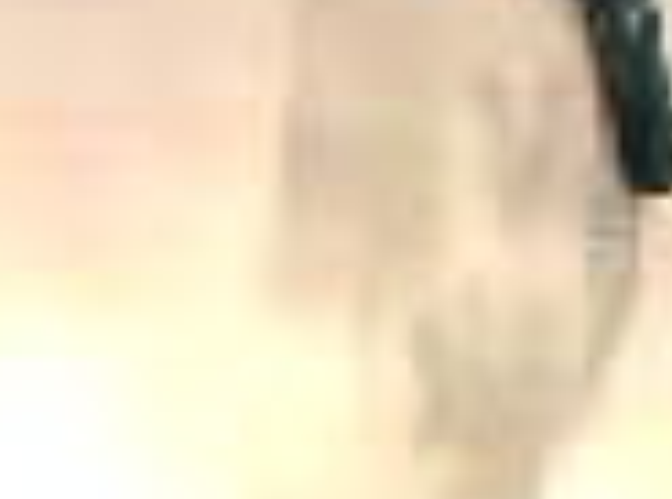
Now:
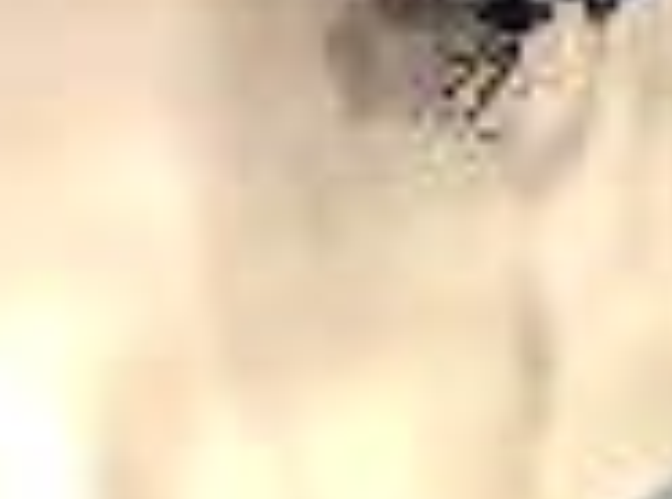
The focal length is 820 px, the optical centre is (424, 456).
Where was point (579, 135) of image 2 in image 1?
[652, 277]
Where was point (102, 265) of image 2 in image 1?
[244, 295]
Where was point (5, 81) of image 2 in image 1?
[204, 103]
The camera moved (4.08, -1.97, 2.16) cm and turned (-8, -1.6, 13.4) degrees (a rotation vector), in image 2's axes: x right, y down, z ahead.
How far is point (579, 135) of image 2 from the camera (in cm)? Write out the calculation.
Match in image 1: (652, 277)
Lens distortion: too large to triangulate
Estimated depth ≈ 47.2 cm
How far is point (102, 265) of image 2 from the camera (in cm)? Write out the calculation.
Match in image 1: (244, 295)
Lens distortion: too large to triangulate
Estimated depth ≈ 30.0 cm
